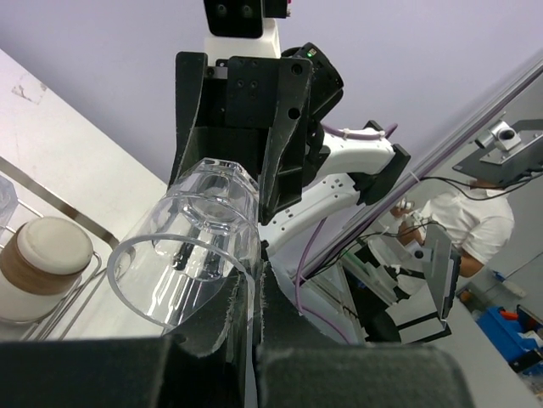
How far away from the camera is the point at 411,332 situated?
83.44 inches

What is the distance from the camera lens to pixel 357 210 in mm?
882

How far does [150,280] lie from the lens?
147 mm

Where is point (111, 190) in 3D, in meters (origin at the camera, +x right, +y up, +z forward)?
(-0.309, 0.030, 0.615)

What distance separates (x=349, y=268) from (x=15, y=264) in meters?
1.320

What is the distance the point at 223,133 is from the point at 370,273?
1.382m

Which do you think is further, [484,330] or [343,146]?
[484,330]

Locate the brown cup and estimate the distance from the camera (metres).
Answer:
(38,268), 0.290 metres

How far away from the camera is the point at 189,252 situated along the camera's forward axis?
0.163m

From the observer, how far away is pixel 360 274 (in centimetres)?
146.0

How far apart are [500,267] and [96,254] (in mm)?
3142

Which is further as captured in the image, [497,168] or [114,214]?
[497,168]

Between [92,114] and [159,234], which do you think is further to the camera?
[92,114]

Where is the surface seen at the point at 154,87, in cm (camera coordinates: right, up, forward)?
(-28.0, 27.2, 75.6)

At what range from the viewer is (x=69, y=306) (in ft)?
1.288

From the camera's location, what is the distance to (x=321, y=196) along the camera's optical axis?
564 mm

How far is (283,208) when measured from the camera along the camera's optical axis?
225mm

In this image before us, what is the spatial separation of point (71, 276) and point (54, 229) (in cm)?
4.9
